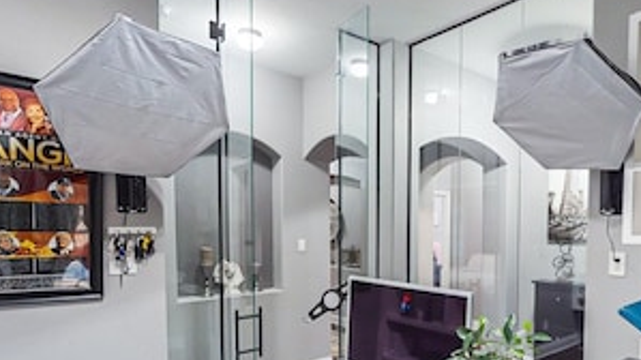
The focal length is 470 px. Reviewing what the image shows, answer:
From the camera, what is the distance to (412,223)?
3651 millimetres

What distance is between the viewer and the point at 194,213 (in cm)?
314

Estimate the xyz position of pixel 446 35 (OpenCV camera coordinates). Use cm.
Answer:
(101, -105, 361)

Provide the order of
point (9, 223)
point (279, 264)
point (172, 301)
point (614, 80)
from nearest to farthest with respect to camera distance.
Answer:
1. point (614, 80)
2. point (9, 223)
3. point (172, 301)
4. point (279, 264)

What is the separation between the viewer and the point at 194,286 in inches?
125

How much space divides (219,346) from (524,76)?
2.40 m

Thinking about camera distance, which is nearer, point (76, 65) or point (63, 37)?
point (76, 65)

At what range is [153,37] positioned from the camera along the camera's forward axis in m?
1.97

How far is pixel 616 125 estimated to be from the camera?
5.86 feet

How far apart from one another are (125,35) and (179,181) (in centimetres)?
131

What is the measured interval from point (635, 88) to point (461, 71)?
1.85 metres

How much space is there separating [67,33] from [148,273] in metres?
1.15

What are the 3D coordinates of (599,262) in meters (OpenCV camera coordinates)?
(1.49, 0.44, 2.22)

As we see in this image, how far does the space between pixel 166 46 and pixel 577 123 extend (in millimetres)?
1652

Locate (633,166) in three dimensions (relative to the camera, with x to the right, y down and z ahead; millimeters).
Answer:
(1403, -57, 1897)

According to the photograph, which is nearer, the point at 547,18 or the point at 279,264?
the point at 547,18

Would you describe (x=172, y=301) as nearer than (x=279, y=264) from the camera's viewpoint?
Yes

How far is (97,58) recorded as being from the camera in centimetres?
186

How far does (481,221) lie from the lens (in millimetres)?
3496

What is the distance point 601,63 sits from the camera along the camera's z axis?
1.74 meters

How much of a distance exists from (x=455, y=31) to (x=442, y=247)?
64.3 inches

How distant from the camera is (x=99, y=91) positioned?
1895 mm

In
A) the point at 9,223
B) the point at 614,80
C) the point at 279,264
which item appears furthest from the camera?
the point at 279,264
